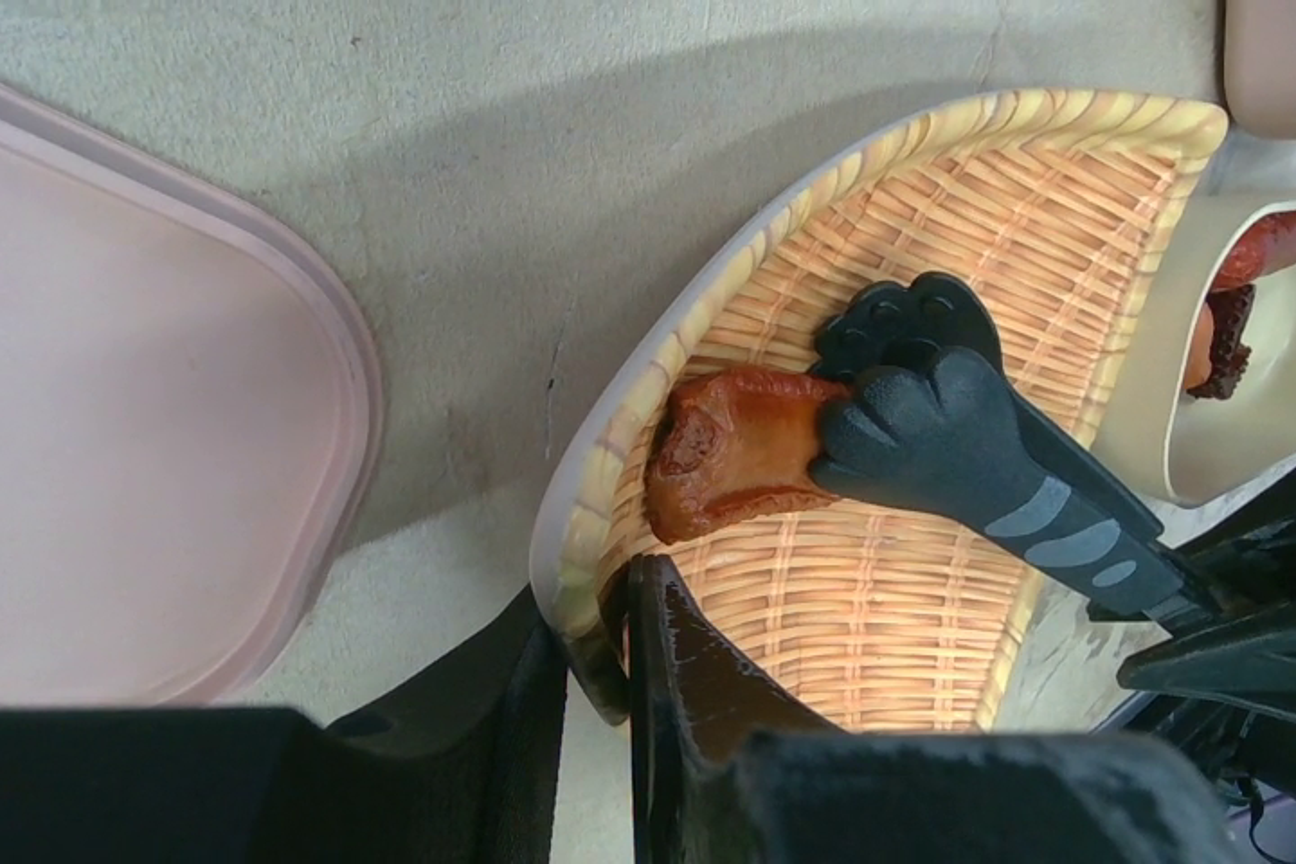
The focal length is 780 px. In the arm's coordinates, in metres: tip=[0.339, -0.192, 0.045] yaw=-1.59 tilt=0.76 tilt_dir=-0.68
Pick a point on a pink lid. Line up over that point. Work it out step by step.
Pink lid: pixel (128, 377)
Spot straight below the gripper: (539, 510)
Gap right in the image ≈ -0.074 m
Gap up in the image ≈ 0.039 m
Image right, in the arm's axes = (cos(yaw), sin(yaw)) = (cos(-1.59), sin(-1.59)) = (-0.019, -1.000)
Image up, in the arm's axes = (-sin(yaw), cos(yaw)) = (1.000, -0.019)
Move = gap right × image right + gap up × image up = -0.074 × (-0.019, -1.000) + 0.039 × (1.000, -0.019) = (0.040, 0.073) m
New position = tip + move = (0.339, -0.192) + (0.040, 0.073) = (0.379, -0.119) m
Length of the move = √(0.040² + 0.073²) = 0.083 m
Lined up before the move (within 0.02 m)? 0.083 ≥ 0.02, so no
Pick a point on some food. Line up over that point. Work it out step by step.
Food: pixel (738, 449)
Spot straight below the gripper: (539, 510)
Gap right in the image ≈ 0.032 m
Gap up in the image ≈ 0.019 m
Image right, in the arm's axes = (cos(yaw), sin(yaw)) = (cos(-1.59), sin(-1.59)) = (-0.019, -1.000)
Image up, in the arm's axes = (-sin(yaw), cos(yaw)) = (1.000, -0.019)
Move = gap right × image right + gap up × image up = 0.032 × (-0.019, -1.000) + 0.019 × (1.000, -0.019) = (0.018, -0.032) m
New position = tip + move = (0.339, -0.192) + (0.018, -0.032) = (0.357, -0.224) m
Length of the move = √(0.018² + (-0.032)²) = 0.037 m
Lined up before the move (within 0.02 m)? 0.037 ≥ 0.02, so no
